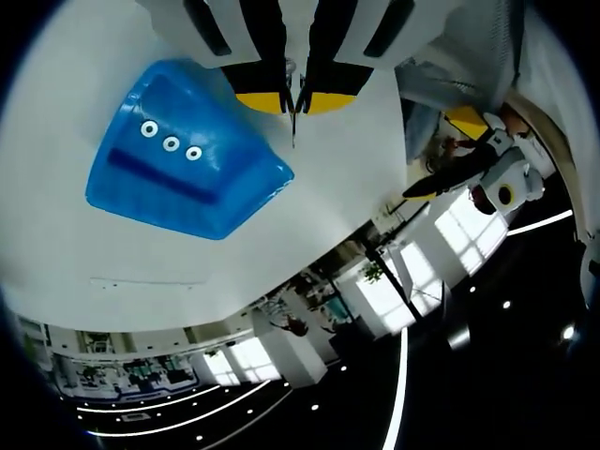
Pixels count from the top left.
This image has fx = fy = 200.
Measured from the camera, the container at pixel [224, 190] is 23.2 cm away.
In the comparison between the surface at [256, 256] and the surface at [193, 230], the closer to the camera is the surface at [193, 230].
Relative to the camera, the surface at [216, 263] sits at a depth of 39.0 cm.
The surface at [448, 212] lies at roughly 333.2 cm from the camera.
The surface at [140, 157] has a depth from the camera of 14.0 cm.
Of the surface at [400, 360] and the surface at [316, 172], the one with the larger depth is the surface at [400, 360].
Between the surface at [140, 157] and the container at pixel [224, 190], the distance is 11.3 cm.
